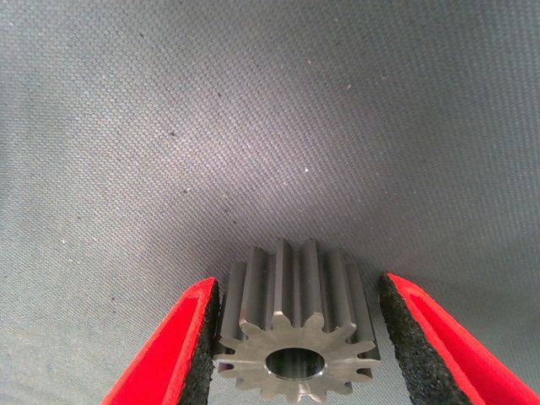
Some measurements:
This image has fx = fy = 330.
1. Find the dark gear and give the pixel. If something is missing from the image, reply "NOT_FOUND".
(298, 334)
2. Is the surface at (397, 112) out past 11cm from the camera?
no
